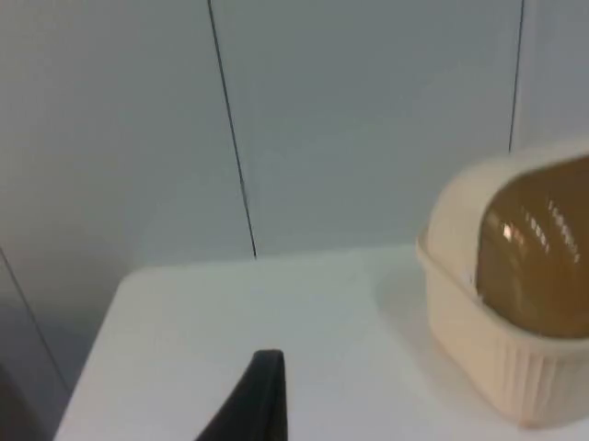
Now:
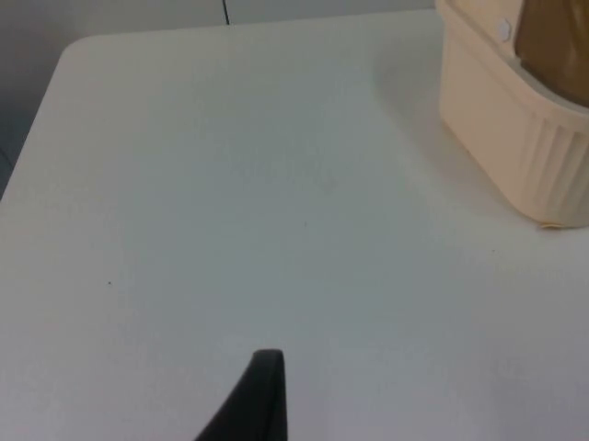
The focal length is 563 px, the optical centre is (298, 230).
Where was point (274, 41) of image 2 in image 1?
[292, 269]
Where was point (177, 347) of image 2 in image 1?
out of view
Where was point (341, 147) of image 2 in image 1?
[352, 359]
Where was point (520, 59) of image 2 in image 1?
[481, 297]
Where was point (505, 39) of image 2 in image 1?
[468, 282]
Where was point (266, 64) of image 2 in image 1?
[286, 289]
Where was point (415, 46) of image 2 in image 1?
[407, 271]
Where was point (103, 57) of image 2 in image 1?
[154, 287]
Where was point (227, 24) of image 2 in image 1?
[254, 256]
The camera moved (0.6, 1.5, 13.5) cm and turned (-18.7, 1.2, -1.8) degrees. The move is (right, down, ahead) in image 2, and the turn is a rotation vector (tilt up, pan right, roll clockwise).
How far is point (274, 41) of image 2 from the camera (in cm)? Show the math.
Same point in image 1: (292, 269)
Lens distortion: small
Corrected for the turn = (292, 269) rotated by (18.7, -1.2, 1.8) degrees = (281, 81)
Parallax in y = 81 - 41 = 40 px
Pixels from centre = 81 - 230 = -149 px
Depth = (focal length * move down - pixels from centre * move ahead) / parallax = (563 * 1.5 - (-149) * 13.5) / 40 = (844.5 - (-2011.5)) / 40 = 2856 / 40 = 71.4 cm
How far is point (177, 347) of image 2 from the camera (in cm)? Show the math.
Same point in image 1: out of view, so can't triangulate
Depth by eye ~ 43.0 cm
